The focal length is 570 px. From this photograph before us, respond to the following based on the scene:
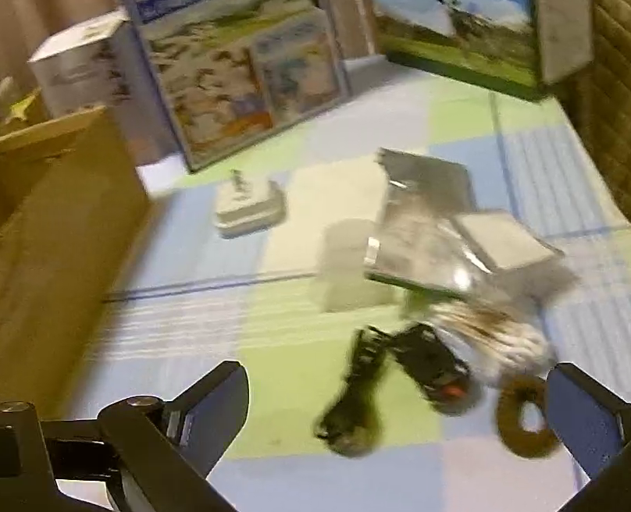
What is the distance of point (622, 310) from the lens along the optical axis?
14.14 inches

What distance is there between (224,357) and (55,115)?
0.465 metres

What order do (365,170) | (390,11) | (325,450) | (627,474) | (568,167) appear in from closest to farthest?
(627,474) < (325,450) < (568,167) < (365,170) < (390,11)

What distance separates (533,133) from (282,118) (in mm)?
300

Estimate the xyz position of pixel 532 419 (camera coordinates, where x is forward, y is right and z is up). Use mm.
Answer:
(318, 125, -98)

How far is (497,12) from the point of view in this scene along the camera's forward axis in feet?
1.862

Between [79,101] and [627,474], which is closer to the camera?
[627,474]

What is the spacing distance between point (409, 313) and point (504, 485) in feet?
0.516

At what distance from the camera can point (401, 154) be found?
49.4 centimetres

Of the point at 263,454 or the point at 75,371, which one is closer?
the point at 263,454

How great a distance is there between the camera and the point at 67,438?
84 mm

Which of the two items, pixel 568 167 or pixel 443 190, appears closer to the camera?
pixel 443 190

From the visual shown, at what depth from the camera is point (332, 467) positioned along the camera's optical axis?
0.336m

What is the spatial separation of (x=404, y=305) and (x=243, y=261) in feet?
0.546

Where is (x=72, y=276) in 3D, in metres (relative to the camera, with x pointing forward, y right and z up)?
(0.488, -0.217, -0.020)

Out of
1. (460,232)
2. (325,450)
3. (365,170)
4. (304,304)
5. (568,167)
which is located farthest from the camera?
(365,170)

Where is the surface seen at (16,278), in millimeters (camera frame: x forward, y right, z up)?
(414, -235, -19)

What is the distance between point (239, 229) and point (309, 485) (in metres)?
0.282

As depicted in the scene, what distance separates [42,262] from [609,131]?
0.735 m

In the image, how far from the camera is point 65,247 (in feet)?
1.589

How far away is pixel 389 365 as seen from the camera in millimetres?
386

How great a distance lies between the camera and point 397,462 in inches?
12.84

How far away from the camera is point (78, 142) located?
1.695 feet
